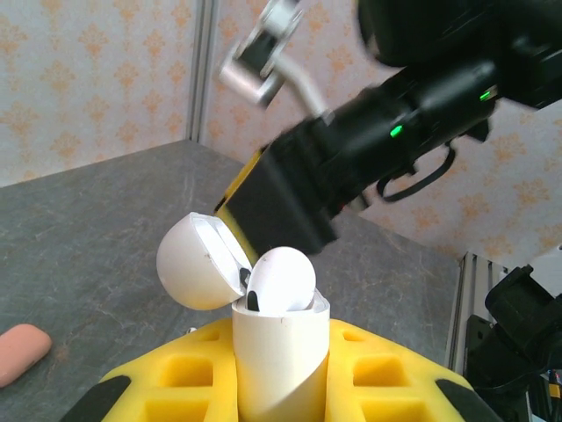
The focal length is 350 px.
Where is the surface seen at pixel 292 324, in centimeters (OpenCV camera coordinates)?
(0.3, 2.1, 6.5)

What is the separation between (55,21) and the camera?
21.91 inches

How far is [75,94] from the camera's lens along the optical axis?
0.630 meters

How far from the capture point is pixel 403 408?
2.21 inches

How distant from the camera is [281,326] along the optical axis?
65 mm

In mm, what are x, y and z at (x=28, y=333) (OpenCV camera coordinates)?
(-244, 119, 336)

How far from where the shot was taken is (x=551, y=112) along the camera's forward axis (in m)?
0.569

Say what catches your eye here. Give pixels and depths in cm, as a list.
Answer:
- white charging case (279,352): 6.5 cm

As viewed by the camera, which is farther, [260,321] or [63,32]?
[63,32]

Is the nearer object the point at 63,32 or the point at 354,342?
the point at 354,342

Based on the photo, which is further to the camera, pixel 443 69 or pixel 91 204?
pixel 91 204

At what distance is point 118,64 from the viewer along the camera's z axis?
68.4cm

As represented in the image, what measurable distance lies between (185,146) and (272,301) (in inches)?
33.19

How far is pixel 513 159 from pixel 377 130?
0.555 metres

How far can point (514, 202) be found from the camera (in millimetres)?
640

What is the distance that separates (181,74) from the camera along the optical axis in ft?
2.741

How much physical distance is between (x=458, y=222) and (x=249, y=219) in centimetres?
65.0

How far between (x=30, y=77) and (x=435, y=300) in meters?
0.748
